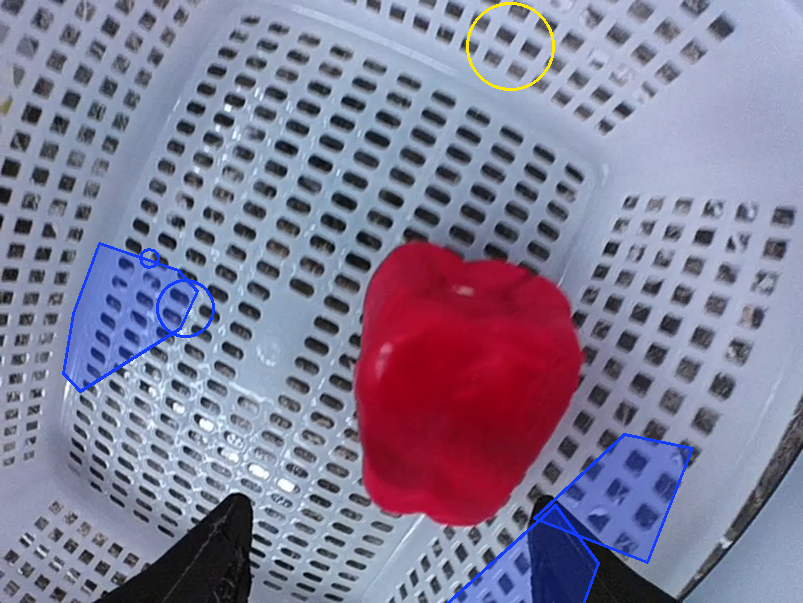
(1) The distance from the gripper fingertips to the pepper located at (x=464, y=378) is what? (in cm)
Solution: 3.9 centimeters
